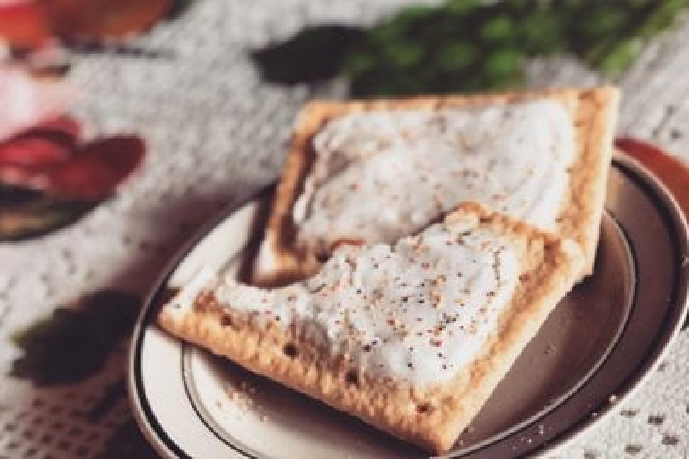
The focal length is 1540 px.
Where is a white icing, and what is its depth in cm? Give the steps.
Position in the image: (393, 301)
Edges: (186, 294), (512, 291)
Span in the image = √((512 − 186)² + (294 − 291)²) = 326 px
Physical span ≈ 8.4 cm
Depth = focal length × physical span / span in the image = 1540 × 8.4 / 326 = 39.7 cm
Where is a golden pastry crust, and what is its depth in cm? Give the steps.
Position in the image: (383, 395)
Edges: (162, 327), (570, 286)
Span in the image = √((570 − 162)² + (327 − 286)²) = 410 px
Physical span ≈ 10.4 cm
Depth = focal length × physical span / span in the image = 1540 × 10.4 / 410 = 39.1 cm
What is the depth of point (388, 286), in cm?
39.7
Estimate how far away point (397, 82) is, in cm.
52.3
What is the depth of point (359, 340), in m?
0.39
